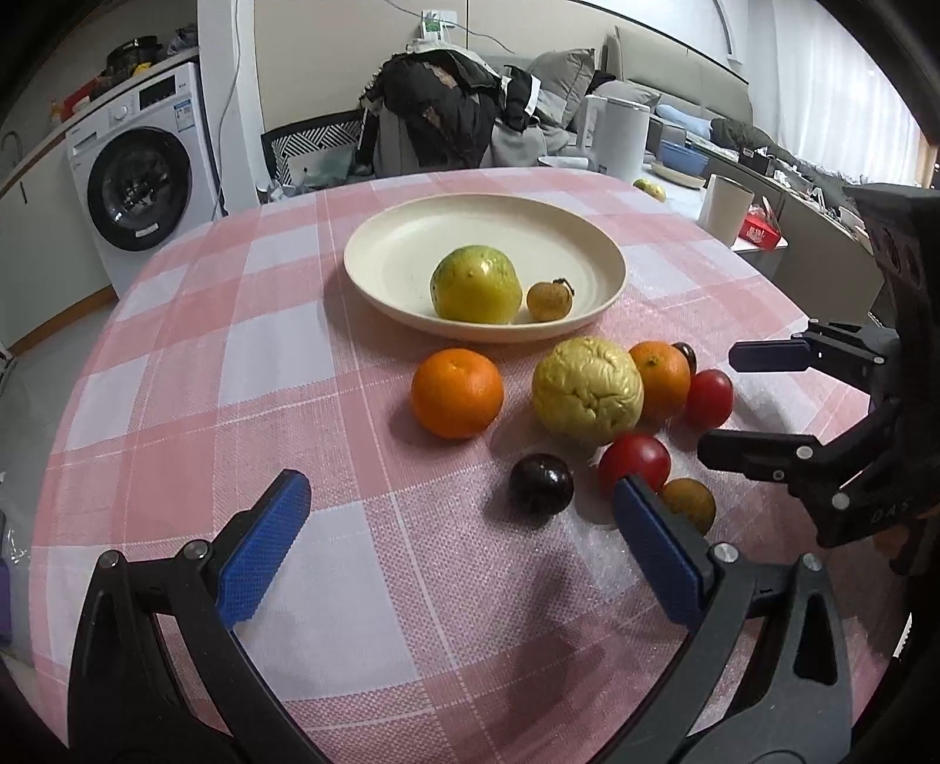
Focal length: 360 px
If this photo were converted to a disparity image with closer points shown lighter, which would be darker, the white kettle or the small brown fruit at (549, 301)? The white kettle.
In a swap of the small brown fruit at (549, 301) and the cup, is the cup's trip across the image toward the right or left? Left.
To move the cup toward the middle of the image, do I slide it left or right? Left.
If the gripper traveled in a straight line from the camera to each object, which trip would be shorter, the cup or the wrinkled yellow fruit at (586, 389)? The wrinkled yellow fruit.
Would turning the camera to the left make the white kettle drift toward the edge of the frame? Yes.
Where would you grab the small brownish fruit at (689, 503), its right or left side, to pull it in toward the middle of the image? Left.
